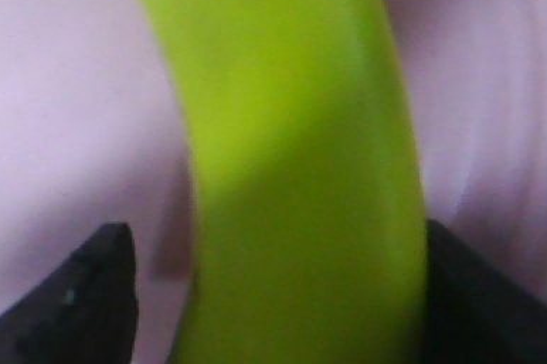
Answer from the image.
Depth of the banana located at (281, 153) from the viewer? Answer in cm. Answer: 9.4cm
The banana located at (281, 153), left or right of the fingertips, and how much? Answer in cm. Answer: 0.2cm right
